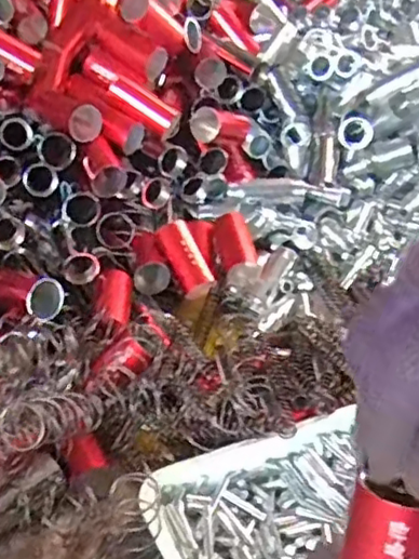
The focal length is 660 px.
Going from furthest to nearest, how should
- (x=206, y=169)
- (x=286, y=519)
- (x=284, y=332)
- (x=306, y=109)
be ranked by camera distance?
(x=306, y=109) > (x=206, y=169) > (x=284, y=332) > (x=286, y=519)

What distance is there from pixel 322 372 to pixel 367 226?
209 mm

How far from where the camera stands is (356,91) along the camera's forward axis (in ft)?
2.326

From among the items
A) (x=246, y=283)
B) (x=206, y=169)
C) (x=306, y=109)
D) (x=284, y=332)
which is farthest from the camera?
(x=306, y=109)

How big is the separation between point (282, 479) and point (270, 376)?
6.8 centimetres

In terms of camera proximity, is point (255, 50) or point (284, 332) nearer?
point (284, 332)

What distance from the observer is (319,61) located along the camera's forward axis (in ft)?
2.284

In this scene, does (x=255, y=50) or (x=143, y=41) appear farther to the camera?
(x=255, y=50)

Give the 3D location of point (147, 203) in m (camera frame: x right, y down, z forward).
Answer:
(-0.056, -0.067, 0.594)

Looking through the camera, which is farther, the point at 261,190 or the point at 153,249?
the point at 261,190

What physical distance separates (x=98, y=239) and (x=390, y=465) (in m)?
0.393

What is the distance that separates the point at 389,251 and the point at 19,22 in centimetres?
40.2

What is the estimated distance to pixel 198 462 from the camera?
39.1cm

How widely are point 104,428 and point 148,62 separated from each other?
1.149ft

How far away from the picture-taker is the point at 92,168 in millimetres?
554

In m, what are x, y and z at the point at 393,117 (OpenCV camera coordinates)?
(0.180, -0.158, 0.663)

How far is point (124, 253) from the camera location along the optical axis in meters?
0.549

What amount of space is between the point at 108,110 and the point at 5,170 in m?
0.105

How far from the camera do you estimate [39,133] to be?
23.42 inches

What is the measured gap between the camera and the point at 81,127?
0.565 meters

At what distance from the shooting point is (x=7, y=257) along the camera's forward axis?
0.536 m

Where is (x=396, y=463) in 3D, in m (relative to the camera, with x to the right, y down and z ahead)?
(0.055, 0.054, 0.194)

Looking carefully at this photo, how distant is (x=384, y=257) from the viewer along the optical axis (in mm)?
599
